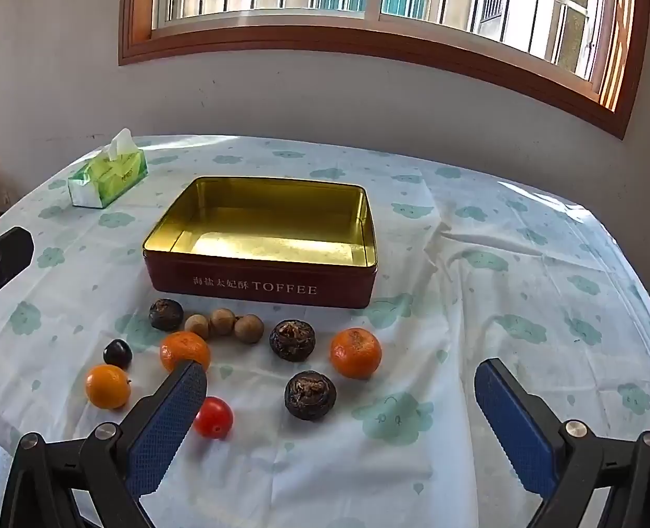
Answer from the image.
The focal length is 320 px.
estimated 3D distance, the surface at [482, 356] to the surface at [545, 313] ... 13 centimetres
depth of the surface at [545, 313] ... 32 centimetres
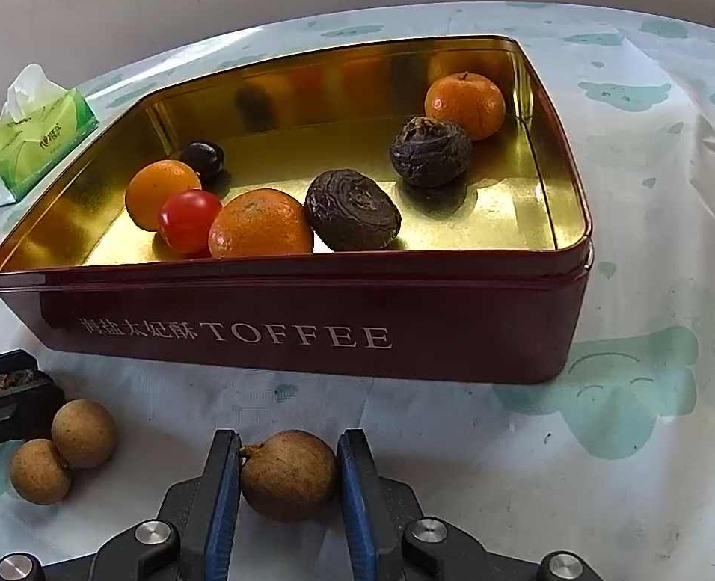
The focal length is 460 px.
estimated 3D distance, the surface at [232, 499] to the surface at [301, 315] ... 5 centimetres
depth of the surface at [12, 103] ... 32 centimetres
